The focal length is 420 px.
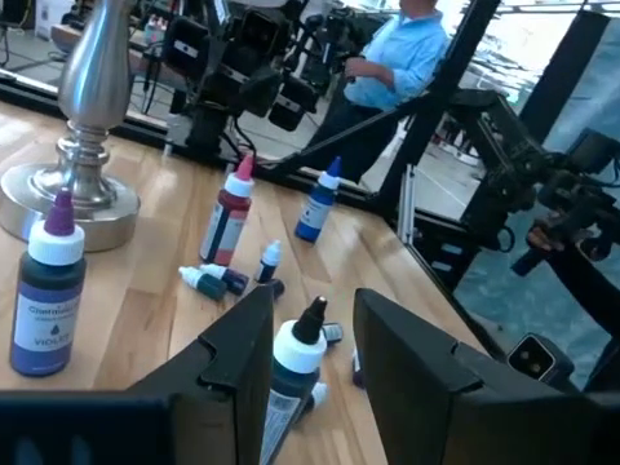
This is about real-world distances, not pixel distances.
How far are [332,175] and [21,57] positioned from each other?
4.365m

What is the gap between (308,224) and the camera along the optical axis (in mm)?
582

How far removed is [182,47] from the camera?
50.1 cm

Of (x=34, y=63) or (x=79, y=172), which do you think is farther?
(x=34, y=63)

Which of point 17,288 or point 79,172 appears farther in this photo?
point 79,172

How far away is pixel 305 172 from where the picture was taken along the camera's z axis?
802 mm

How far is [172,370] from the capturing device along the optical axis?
2.42 inches

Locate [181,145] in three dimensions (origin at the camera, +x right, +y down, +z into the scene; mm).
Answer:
(-218, -147, 694)

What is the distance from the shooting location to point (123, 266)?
0.369 meters

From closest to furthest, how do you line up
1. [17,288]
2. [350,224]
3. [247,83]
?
1. [17,288]
2. [247,83]
3. [350,224]

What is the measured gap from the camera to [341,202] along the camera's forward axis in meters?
0.814

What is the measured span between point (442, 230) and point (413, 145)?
0.190 m

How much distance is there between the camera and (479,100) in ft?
2.761

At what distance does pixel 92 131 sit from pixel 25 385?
0.232m

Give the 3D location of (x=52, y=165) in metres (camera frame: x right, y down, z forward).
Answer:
(-0.253, -0.065, 0.392)

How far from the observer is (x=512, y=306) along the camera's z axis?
8.353 feet

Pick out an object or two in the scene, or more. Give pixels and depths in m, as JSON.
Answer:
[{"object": "table", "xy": [151, 310], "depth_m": 0.334}]

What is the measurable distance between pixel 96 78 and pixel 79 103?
1.08 inches
